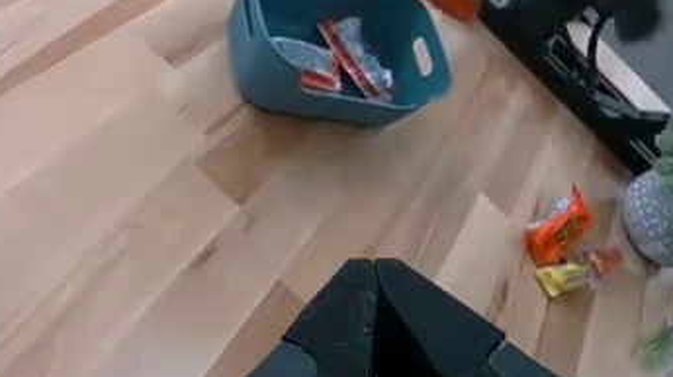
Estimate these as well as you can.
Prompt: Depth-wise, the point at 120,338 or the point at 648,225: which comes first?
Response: the point at 120,338

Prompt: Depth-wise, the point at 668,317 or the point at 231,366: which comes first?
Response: the point at 231,366

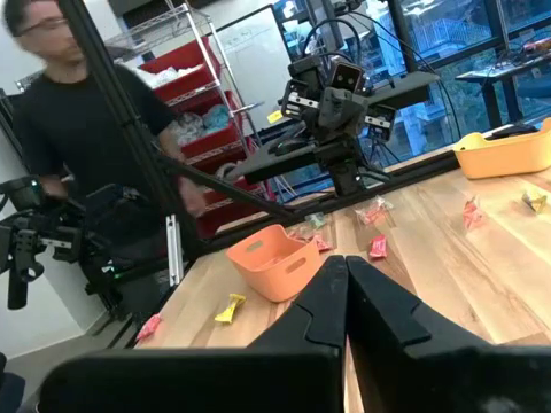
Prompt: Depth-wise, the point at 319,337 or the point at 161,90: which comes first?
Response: the point at 319,337

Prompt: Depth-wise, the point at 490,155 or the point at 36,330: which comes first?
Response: the point at 490,155

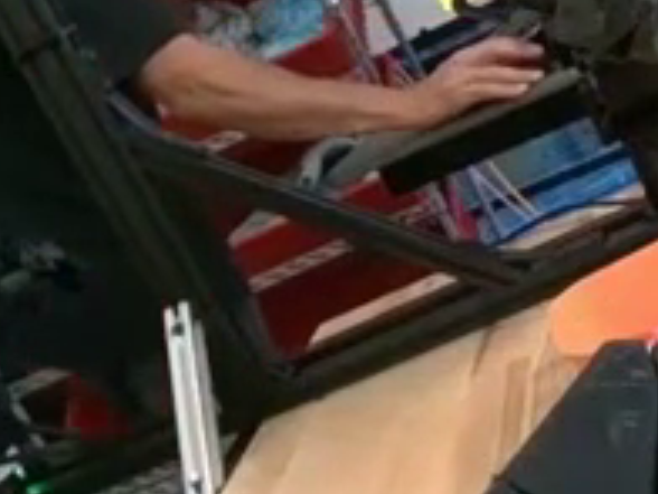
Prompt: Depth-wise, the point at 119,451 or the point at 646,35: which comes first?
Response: the point at 646,35

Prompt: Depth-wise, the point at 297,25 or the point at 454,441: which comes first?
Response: the point at 454,441

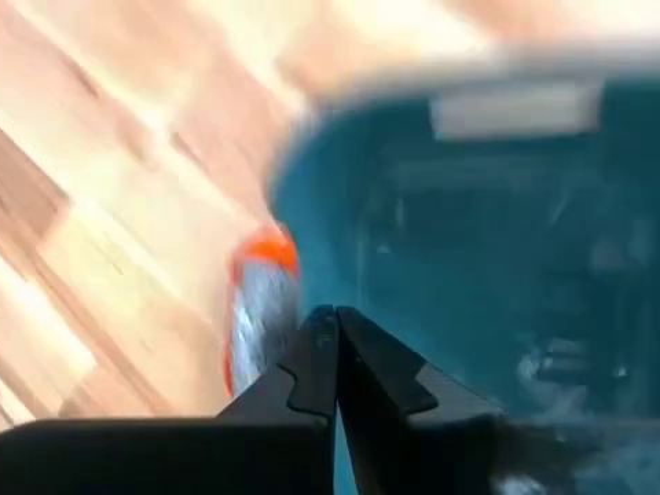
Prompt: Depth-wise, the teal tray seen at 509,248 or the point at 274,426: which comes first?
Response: the point at 274,426

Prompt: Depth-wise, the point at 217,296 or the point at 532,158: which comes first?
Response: the point at 532,158

